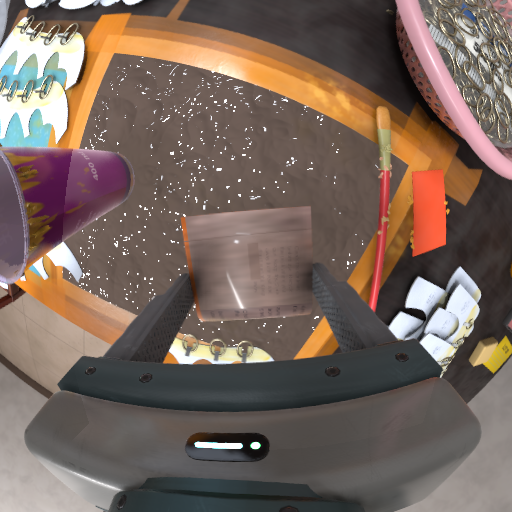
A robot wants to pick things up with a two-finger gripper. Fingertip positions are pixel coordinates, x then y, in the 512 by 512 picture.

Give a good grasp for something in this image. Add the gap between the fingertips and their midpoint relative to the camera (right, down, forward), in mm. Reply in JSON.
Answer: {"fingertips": [[54, 39], [77, 37]], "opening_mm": 41, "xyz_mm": [-205, -234, 132]}

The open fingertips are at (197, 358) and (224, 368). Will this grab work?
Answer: No

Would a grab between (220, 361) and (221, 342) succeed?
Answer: Yes

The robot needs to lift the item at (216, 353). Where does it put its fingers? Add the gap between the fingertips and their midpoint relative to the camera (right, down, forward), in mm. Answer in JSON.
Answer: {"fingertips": [[208, 342], [228, 360]], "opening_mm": 37, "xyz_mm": [-44, 114, 277]}

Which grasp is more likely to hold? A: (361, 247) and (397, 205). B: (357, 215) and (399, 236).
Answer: B

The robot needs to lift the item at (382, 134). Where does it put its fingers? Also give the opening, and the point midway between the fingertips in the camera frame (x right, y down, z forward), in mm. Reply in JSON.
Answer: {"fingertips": [[367, 216], [396, 216]], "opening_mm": 34, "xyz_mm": [122, -38, 215]}

